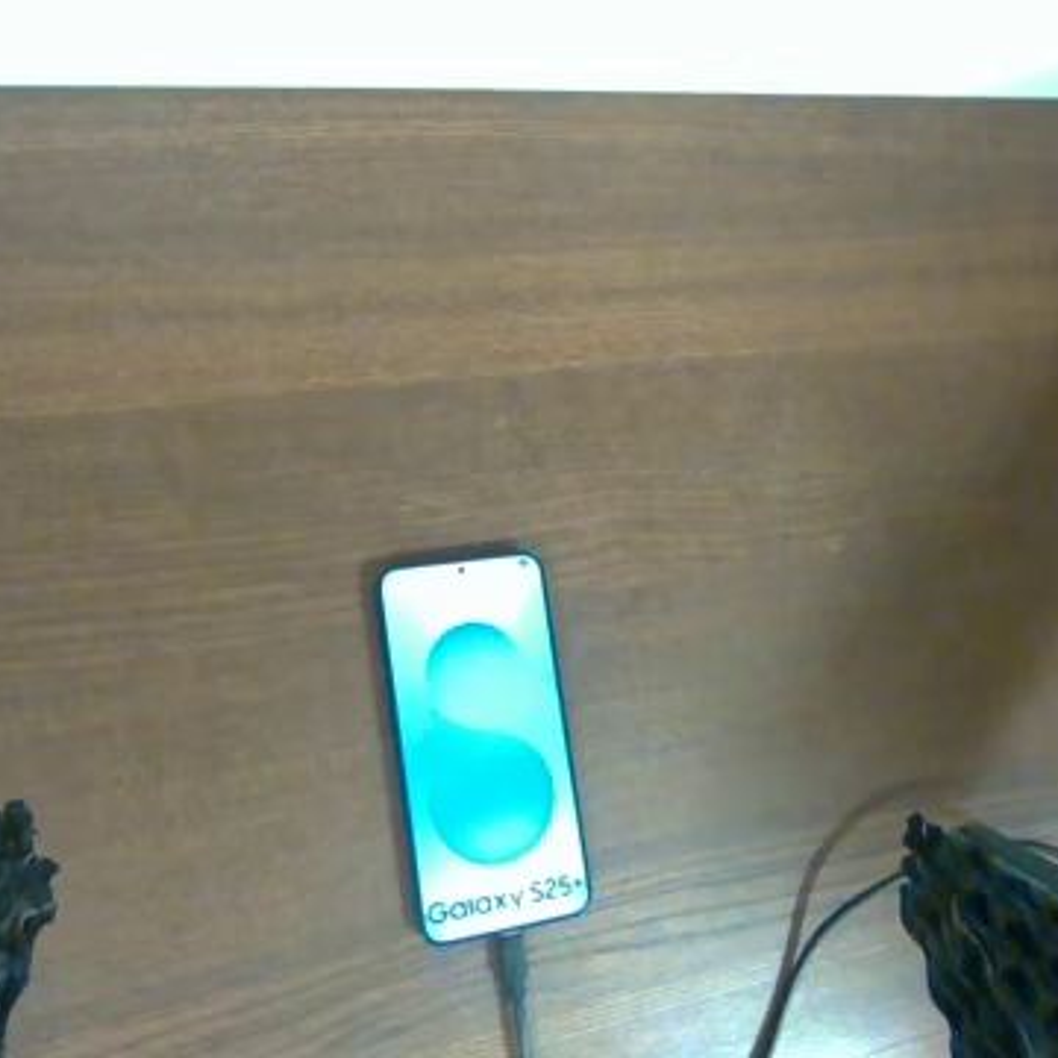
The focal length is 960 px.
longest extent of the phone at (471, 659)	15.8 cm.
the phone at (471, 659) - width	7.3 cm.
